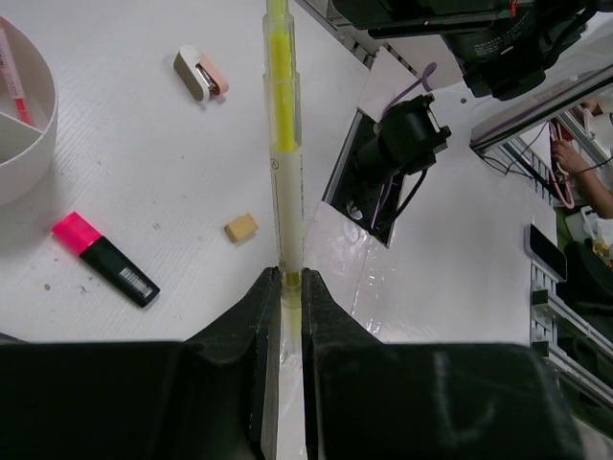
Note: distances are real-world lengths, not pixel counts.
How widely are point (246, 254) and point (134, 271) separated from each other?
124 millimetres

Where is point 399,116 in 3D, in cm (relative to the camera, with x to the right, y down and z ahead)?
(11.2, -14.7, 46.2)

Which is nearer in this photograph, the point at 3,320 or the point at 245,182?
the point at 3,320

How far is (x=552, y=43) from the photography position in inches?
9.46

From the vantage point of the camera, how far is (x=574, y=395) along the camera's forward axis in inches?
28.57

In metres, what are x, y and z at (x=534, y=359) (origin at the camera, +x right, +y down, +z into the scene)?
(0.022, 0.012, 0.035)

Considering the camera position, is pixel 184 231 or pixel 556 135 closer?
pixel 184 231

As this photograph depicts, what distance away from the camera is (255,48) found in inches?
21.10

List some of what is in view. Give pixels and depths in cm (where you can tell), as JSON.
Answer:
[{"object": "thin red pen", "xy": [11, 81]}, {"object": "tan eraser", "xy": [241, 227], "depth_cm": 42.4}, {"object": "thin yellow pen", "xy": [281, 144], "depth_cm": 10.3}, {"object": "white organiser", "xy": [27, 144], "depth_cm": 26.8}, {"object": "pink-capped highlighter", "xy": [103, 257], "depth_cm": 33.3}]

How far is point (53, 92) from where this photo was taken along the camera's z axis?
0.277 m

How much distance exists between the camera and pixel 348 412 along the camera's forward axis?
0.031m

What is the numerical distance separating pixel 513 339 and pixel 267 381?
72.4 cm

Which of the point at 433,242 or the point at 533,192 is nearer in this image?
the point at 433,242

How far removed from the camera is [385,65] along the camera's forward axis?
705 millimetres

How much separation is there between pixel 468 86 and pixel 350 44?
480 millimetres

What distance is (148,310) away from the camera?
1.162 feet

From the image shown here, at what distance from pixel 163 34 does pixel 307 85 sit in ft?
0.701

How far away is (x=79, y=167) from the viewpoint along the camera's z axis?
358mm
